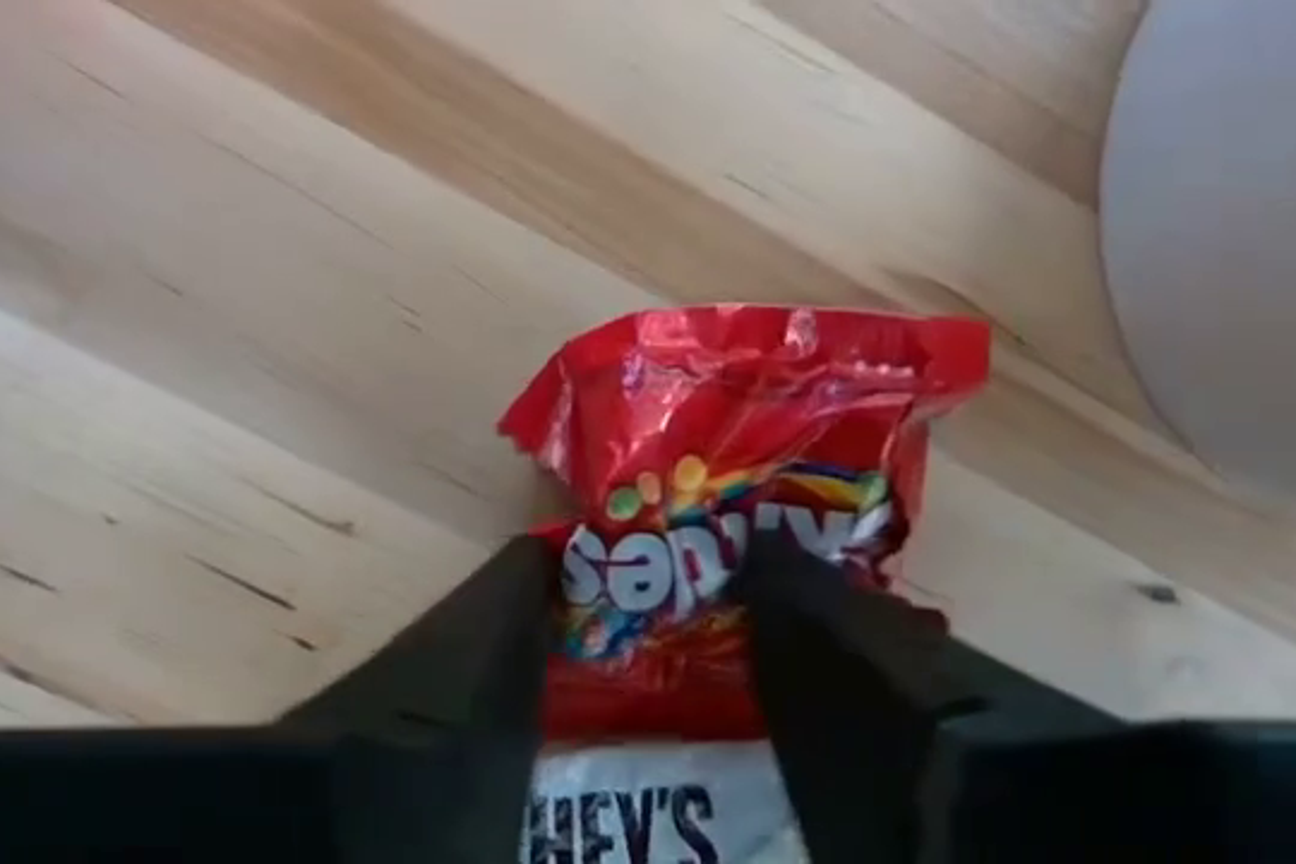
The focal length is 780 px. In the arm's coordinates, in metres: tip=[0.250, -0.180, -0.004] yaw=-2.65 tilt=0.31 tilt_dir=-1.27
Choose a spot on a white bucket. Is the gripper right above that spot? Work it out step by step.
White bucket: pixel (1239, 241)
Where the gripper would land: (656, 564)
Gap right in the picture ≈ 0.068 m
Gap up in the picture ≈ 0.043 m
Picture right, in the arm's axes = (cos(yaw), sin(yaw)) = (cos(-2.65), sin(-2.65)) = (-0.882, -0.472)
Picture up, in the arm's axes = (-sin(yaw), cos(yaw)) = (0.472, -0.882)
Move = gap right × picture right + gap up × picture up = 0.068 × (-0.882, -0.472) + 0.043 × (0.472, -0.882) = (-0.040, -0.070) m
New position = tip + move = (0.250, -0.180) + (-0.040, -0.070) = (0.210, -0.250) m
Length of the move = √((-0.040)² + (-0.070)²) = 0.081 m
Lined up (within 0.02 m)? 0.081 ≥ 0.02, so no
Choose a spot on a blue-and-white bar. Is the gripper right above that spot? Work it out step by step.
Blue-and-white bar: pixel (637, 817)
Where the gripper would land: (656, 564)
Gap right in the picture ≈ -0.003 m
Gap up in the picture ≈ -0.031 m
Picture right, in the arm's axes = (cos(yaw), sin(yaw)) = (cos(-2.65), sin(-2.65)) = (-0.882, -0.472)
Picture up, in the arm's axes = (-sin(yaw), cos(yaw)) = (0.472, -0.882)
Move = gap right × picture right + gap up × picture up = -0.003 × (-0.882, -0.472) + (-0.031) × (0.472, -0.882) = (-0.012, 0.029) m
New position = tip + move = (0.250, -0.180) + (-0.012, 0.029) = (0.238, -0.151) m
Length of the move = √((-0.012)² + 0.029²) = 0.031 m
Lined up (within 0.02 m)? 0.031 ≥ 0.02, so no
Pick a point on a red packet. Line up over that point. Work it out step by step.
Red packet: pixel (747, 445)
Where the gripper would land: (656, 564)
Gap right in the picture ≈ 0.010 m
Gap up in the picture ≈ 0.017 m
Picture right, in the arm's axes = (cos(yaw), sin(yaw)) = (cos(-2.65), sin(-2.65)) = (-0.882, -0.472)
Picture up, in the arm's axes = (-sin(yaw), cos(yaw)) = (0.472, -0.882)
Move = gap right × picture right + gap up × picture up = 0.010 × (-0.882, -0.472) + 0.017 × (0.472, -0.882) = (-0.001, -0.020) m
New position = tip + move = (0.250, -0.180) + (-0.001, -0.020) = (0.249, -0.200) m
Length of the move = √((-0.001)² + (-0.020)²) = 0.02002 m
Lined up before the move (within 0.02 m)? 0.02002 ≥ 0.02, so no
